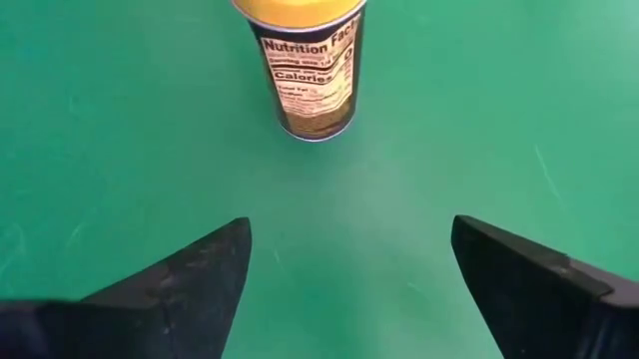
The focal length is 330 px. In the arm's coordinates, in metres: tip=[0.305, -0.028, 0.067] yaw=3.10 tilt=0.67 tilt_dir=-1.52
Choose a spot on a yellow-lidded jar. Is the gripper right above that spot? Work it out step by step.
Yellow-lidded jar: at (307, 30)
Spot straight below the gripper: (346, 252)
Gap right in the picture ~ -0.012 m
Gap up in the picture ~ 0.058 m
Picture right, in the arm's axes = (cos(yaw), sin(yaw)) = (cos(3.10), sin(3.10)) = (-0.999, 0.042)
Picture up, in the arm's axes = (-sin(yaw), cos(yaw)) = (-0.042, -0.999)
Move = gap right * picture right + gap up * picture up = -0.012 * (-0.999, 0.042) + 0.058 * (-0.042, -0.999) = (0.010, -0.058) m
Goal = tip + move = (0.305, -0.028) + (0.010, -0.058) = (0.315, -0.086) m
Length of the move = sqrt(0.010**2 + (-0.058)**2) = 0.059 m
Lined up (within 0.02 m)? 0.059 >= 0.02, so no
